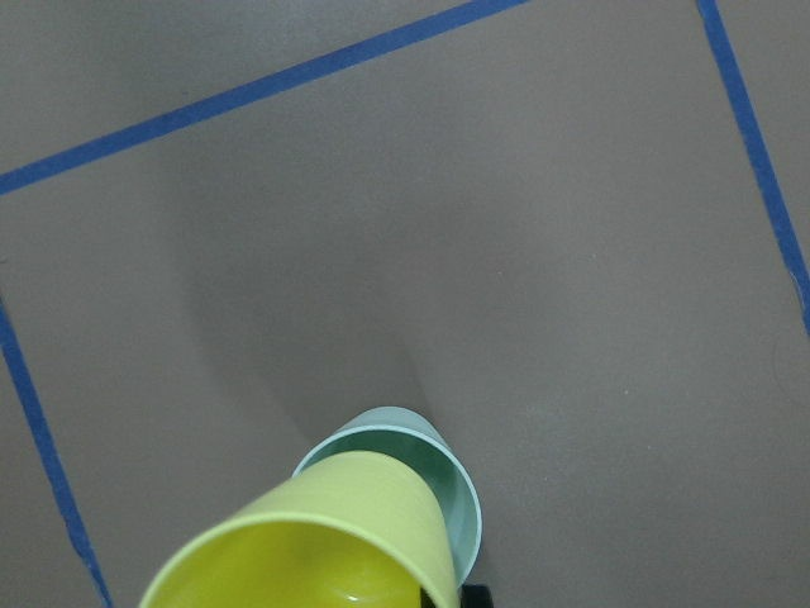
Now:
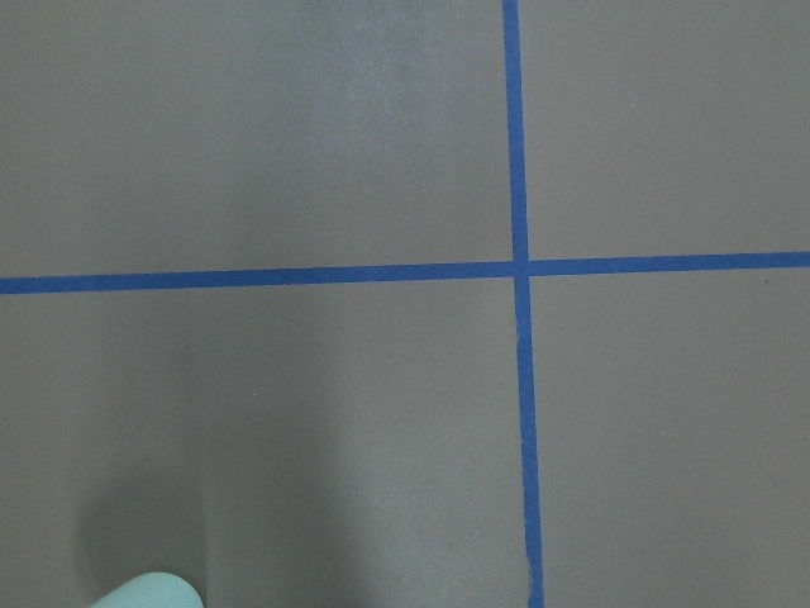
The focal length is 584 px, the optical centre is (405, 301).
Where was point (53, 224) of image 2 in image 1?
[133, 59]
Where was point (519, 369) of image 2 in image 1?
[715, 53]
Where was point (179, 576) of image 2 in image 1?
[401, 405]
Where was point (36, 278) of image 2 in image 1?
[134, 125]
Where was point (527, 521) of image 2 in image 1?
[775, 226]
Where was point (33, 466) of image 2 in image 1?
[203, 334]
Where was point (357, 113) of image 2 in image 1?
out of view
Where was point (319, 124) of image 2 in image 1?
out of view
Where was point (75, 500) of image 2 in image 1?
[261, 357]
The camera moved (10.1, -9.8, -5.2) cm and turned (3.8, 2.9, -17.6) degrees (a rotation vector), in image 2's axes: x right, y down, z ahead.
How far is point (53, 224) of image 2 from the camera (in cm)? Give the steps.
Same point in image 1: (133, 59)
Lens distortion: small
Corrected for the turn = (133, 59) rotated by (-3.8, -2.9, 17.6) degrees = (186, 24)
Parallax in y = 24 - 224 = -200 px
Pixels from centre = 24 - 301 = -277 px
Depth = (focal length * move down - pixels from centre * move ahead) / parallax = (584 * (-9.8) - (-277) * (-5.2)) / (-200) = (-5723.2 - 1440.4) / (-200) = -7163.6 / (-200) = 35.8 cm
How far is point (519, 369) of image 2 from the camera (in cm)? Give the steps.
Same point in image 1: (715, 53)
Lens distortion: small
Corrected for the turn = (715, 53) rotated by (-3.8, -2.9, 17.6) degrees = (724, 198)
Parallax in x = 724 - 519 = 205 px
Pixels from centre = 724 - 405 = 319 px
Depth = (focal length * move right - pixels from centre * move ahead) / parallax = (584 * 10.1 - 319 * (-5.2)) / 205 = (5898.4 - (-1658.8)) / 205 = 7557.2 / 205 = 36.9 cm
